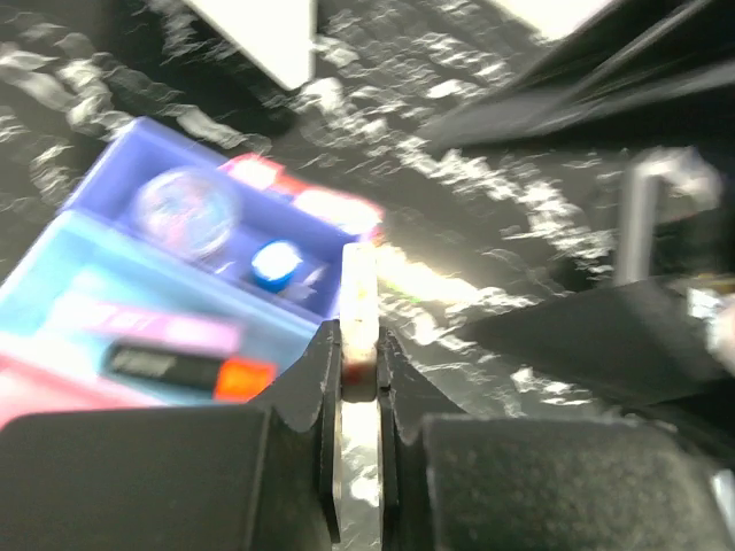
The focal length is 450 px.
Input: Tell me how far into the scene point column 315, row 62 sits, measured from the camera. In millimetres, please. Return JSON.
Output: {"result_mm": 430}
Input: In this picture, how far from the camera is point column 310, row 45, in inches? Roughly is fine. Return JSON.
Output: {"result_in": 17}
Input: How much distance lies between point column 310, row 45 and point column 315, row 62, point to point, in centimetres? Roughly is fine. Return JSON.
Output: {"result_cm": 2}
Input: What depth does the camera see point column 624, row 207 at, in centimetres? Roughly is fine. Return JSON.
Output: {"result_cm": 52}
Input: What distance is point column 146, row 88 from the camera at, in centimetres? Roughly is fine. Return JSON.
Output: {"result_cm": 36}
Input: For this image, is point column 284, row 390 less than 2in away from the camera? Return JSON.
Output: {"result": false}
